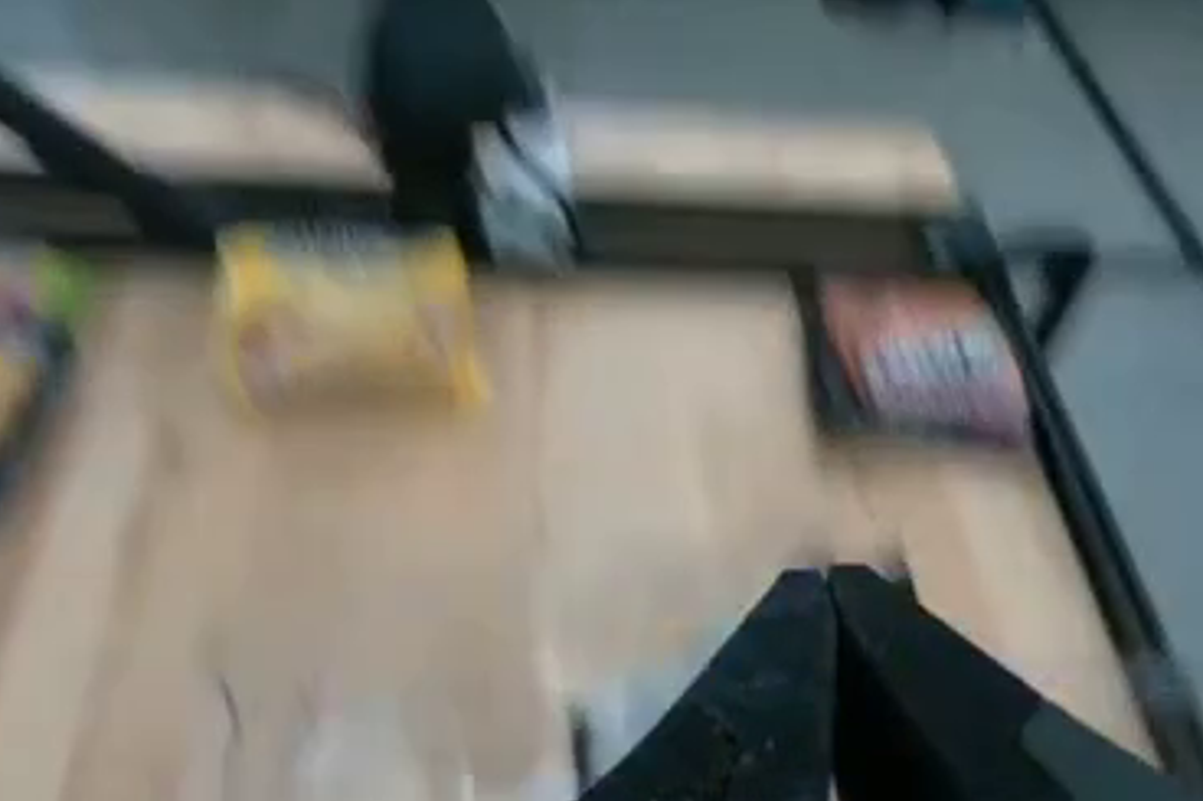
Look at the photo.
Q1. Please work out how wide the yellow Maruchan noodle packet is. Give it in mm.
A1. 137

